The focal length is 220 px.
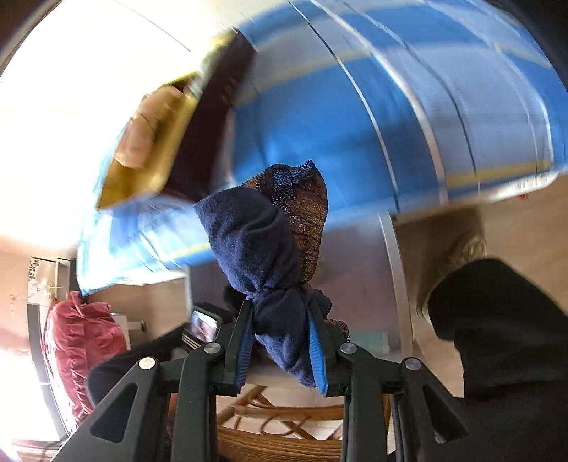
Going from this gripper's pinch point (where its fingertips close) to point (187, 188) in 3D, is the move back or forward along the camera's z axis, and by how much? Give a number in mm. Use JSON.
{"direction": "forward", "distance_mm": 55}

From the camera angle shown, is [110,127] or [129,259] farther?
[110,127]

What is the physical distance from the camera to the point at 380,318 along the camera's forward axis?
355mm

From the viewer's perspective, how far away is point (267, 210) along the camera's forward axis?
0.347 feet

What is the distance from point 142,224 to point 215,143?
16.3 cm

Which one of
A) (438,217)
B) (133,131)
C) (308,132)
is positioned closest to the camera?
(308,132)

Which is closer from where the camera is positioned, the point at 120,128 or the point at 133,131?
the point at 133,131

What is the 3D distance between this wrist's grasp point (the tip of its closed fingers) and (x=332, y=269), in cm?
30.6

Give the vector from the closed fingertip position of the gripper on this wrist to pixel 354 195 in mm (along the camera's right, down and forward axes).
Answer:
(54, -74, 25)

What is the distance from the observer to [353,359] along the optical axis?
2.72 inches

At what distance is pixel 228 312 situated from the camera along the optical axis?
0.323 metres

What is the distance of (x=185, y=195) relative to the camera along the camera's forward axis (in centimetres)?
18.5

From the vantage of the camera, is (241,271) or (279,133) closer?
(241,271)

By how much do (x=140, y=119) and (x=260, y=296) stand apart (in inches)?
14.78

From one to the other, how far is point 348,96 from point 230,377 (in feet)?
0.661

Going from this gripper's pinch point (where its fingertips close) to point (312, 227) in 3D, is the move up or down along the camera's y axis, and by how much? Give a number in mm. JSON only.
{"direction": "up", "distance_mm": 46}

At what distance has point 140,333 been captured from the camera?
973mm

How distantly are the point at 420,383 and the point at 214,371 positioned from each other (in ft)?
0.241

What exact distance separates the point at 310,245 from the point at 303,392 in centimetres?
57.9

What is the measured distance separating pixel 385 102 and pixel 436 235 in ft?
1.396

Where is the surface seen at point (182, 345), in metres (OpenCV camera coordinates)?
(-0.160, 0.163, 0.306)

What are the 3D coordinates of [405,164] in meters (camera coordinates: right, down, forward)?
(0.091, -0.060, 0.134)

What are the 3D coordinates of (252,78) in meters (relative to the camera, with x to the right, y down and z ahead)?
(-0.034, -0.206, 0.209)

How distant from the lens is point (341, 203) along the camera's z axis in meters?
0.160

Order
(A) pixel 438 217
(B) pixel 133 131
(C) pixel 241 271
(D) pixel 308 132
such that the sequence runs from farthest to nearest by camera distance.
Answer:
(A) pixel 438 217 > (B) pixel 133 131 > (D) pixel 308 132 > (C) pixel 241 271

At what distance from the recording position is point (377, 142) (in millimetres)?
137

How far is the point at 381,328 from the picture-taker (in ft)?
1.146
